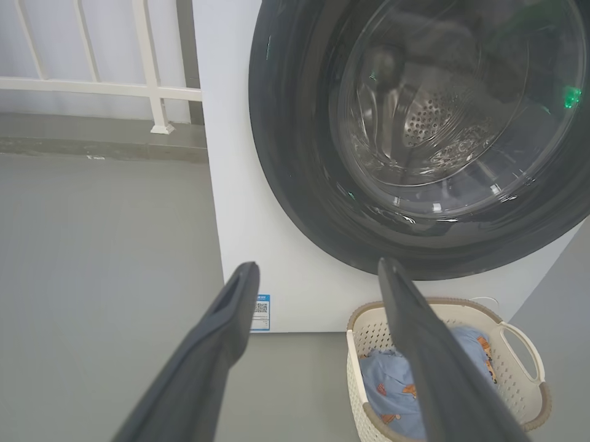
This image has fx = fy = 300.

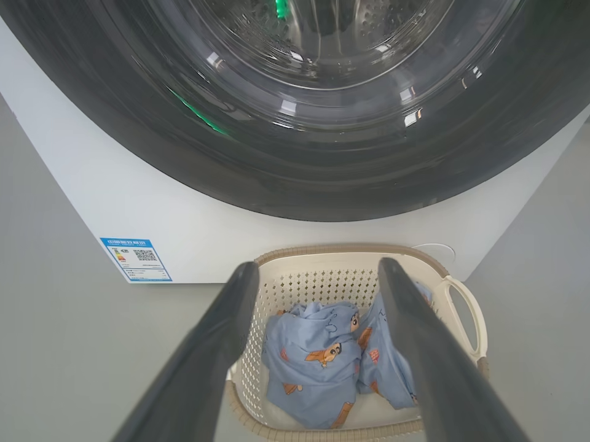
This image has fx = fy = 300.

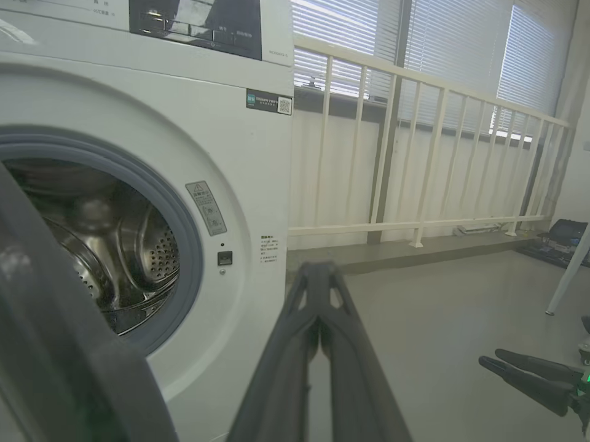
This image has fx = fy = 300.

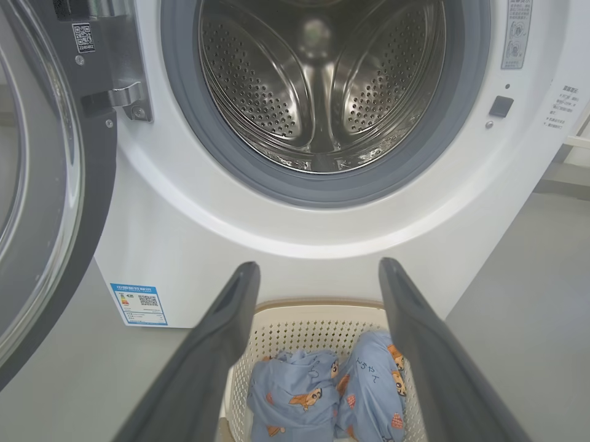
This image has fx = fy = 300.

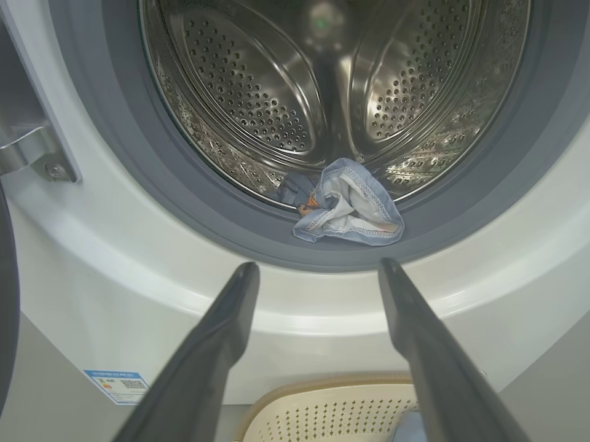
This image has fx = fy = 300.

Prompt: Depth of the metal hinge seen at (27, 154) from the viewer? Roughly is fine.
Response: 18 cm

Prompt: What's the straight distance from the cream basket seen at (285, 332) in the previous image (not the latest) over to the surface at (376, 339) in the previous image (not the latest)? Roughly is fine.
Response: 14 cm

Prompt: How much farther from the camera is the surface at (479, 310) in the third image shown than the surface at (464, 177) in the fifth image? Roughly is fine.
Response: 95 cm

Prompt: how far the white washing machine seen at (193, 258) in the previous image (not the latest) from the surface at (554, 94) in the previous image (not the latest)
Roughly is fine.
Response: 48 cm

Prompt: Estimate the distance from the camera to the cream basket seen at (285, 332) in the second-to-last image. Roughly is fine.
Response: 49 cm

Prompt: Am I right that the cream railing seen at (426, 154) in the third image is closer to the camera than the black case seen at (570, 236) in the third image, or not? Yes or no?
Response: Yes

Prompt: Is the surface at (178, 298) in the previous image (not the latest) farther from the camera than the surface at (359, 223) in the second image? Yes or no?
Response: Yes

